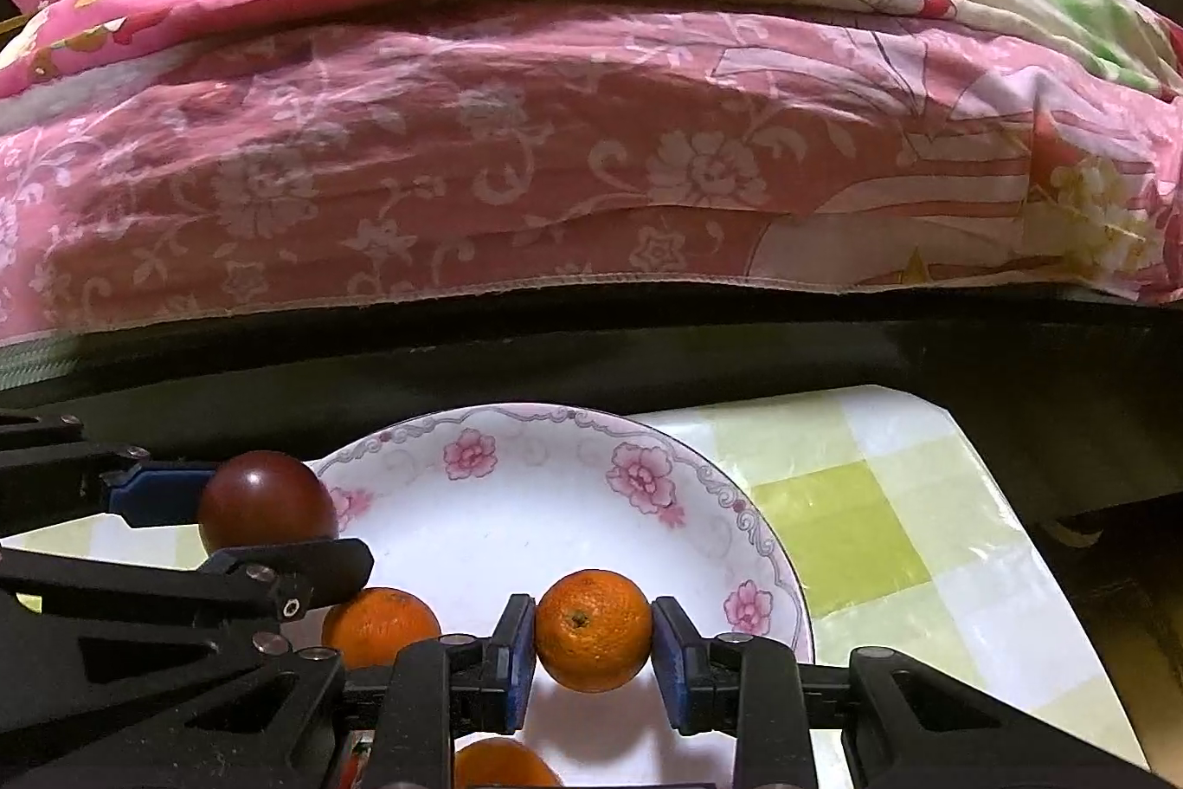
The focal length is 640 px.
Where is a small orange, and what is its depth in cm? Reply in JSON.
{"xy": [593, 629], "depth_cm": 13.3}
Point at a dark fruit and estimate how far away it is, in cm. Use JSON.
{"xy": [267, 502], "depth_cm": 15.6}
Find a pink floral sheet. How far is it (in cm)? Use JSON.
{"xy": [504, 190], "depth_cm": 21.6}
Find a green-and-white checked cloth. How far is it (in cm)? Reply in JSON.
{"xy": [851, 538], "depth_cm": 21.1}
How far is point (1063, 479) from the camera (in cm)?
32.1
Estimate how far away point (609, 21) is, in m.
0.202
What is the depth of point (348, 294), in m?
0.233
